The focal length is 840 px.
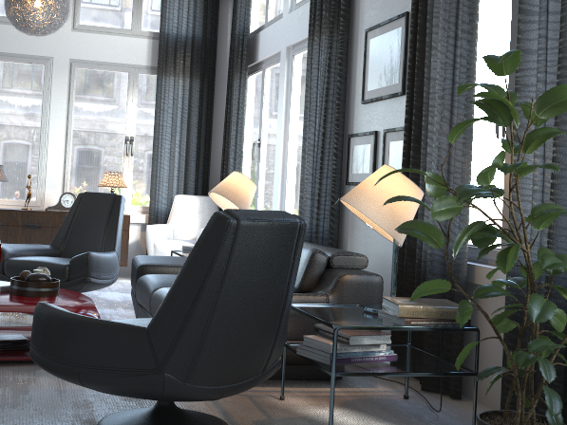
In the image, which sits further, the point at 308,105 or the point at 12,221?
the point at 12,221

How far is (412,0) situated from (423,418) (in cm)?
212

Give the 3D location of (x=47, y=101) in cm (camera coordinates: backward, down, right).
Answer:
(-799, -107, -228)

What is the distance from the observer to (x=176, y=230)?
321 inches

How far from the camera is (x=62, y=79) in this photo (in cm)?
802

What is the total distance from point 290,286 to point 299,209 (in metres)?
3.12

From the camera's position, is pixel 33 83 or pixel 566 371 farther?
pixel 33 83

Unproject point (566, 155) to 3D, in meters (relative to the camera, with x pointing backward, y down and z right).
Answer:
(-3.10, -0.21, 1.03)

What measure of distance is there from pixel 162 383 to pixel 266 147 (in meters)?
4.94

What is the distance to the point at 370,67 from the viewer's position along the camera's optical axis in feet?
16.8

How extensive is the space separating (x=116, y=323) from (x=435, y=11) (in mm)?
2350

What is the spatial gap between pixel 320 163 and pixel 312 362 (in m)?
2.46

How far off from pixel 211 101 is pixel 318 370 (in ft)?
15.8

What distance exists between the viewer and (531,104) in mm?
2585

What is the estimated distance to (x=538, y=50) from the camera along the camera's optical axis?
3.30m

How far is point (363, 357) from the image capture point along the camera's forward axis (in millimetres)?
3240

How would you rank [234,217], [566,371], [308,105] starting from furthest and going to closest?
[308,105]
[566,371]
[234,217]

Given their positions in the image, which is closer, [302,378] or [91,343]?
[91,343]

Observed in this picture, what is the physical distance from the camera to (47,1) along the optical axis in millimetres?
6730

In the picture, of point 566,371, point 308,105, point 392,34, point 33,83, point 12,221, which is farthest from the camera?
point 33,83

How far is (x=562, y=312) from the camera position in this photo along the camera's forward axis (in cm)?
265

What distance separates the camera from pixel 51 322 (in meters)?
2.85

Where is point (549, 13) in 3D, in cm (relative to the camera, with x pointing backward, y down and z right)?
(-325, -77, 102)
